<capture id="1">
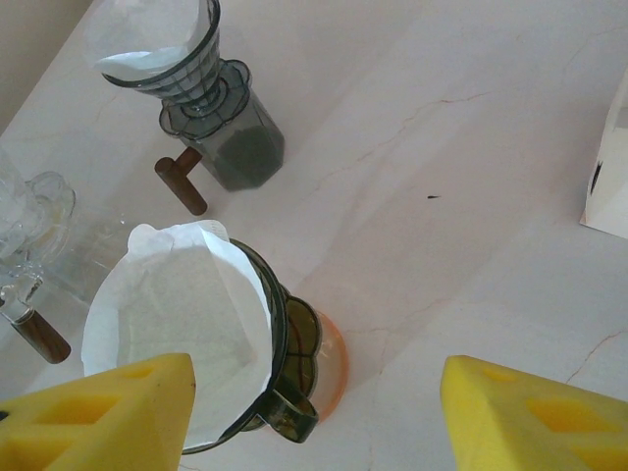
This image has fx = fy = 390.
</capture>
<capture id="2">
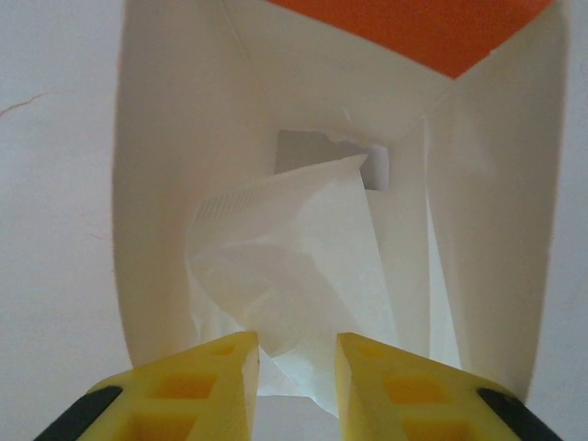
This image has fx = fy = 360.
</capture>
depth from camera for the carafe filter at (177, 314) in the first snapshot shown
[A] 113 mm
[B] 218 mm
[B] 218 mm
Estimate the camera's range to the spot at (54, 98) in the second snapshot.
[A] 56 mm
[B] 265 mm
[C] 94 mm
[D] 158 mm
[D] 158 mm
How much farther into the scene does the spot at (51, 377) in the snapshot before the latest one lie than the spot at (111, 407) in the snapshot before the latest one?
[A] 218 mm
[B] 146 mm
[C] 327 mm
[C] 327 mm
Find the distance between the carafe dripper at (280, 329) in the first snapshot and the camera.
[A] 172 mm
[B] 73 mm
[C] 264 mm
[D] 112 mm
[A] 172 mm
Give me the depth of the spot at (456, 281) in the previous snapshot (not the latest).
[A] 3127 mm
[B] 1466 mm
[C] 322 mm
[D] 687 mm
[C] 322 mm
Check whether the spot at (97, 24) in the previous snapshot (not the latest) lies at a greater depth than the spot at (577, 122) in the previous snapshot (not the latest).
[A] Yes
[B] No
[B] No
